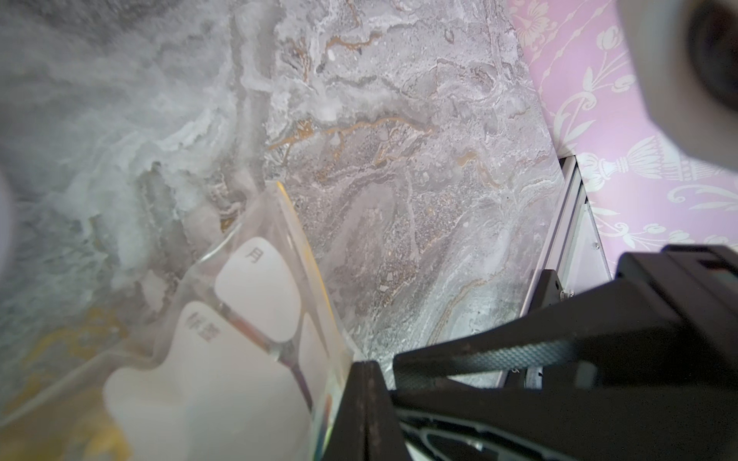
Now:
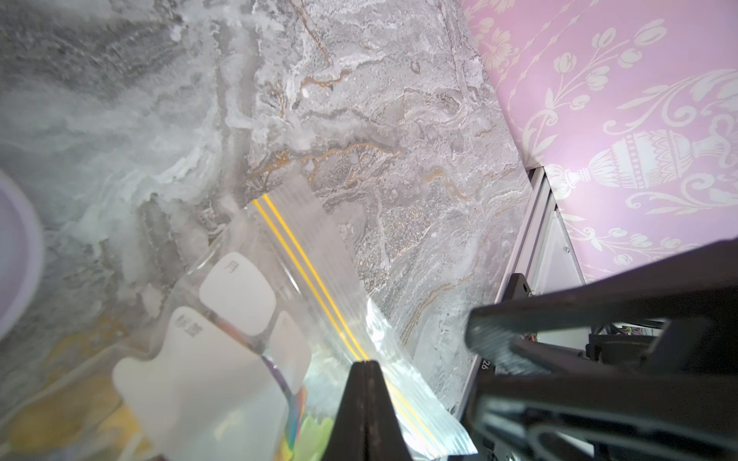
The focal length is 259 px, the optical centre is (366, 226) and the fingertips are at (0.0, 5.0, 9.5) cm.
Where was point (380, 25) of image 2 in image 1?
out of view
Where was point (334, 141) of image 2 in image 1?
[362, 113]
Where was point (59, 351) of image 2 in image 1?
[39, 351]
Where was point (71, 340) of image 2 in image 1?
[55, 337]
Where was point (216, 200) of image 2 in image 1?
[229, 174]
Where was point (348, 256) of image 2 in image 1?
[376, 245]
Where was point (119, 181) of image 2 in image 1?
[114, 144]
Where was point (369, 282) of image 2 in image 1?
[398, 275]
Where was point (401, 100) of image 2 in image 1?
[433, 72]
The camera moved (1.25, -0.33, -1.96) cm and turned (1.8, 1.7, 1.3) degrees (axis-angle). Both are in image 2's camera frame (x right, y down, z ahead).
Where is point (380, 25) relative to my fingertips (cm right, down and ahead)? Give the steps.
Match in image 1: out of view, so can't triangulate
Depth ≈ 20.8 cm
Right of the camera ≈ 1.2 cm
Down from the camera ≈ -15.1 cm
Offset = (right, down, depth) - fingertips = (1.2, -15.1, 20.8) - (0.0, 5.0, 9.5) = (1.2, -20.1, 11.3) cm
Would closing now pinch that exact spot? no
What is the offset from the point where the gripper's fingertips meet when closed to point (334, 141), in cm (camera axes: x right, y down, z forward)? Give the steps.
Match in image 1: (362, 113)
Lens distortion: small
With the camera's turn undone = (362, 113) rotated by (-1.8, -1.7, -1.3) degrees = (352, 123)
Shift in x = 352 - 334 = 18 px
Pixels from centre = 352 - 366 = -14 px
Depth = (focal length * move right - pixels from centre * move ahead) / shift = (259 * 1.25 - (-14) * (-1.96)) / 18 = (323.75 - 27.44) / 18 = 296.31 / 18 = 16.5 cm
Right of the camera ≈ -2.0 cm
Down from the camera ≈ -5.1 cm
Offset = (right, down, depth) - fingertips = (-2.0, -5.1, 16.5) - (0.0, 5.0, 9.5) = (-2.0, -10.1, 7.0) cm
Would closing now pinch that exact spot? no
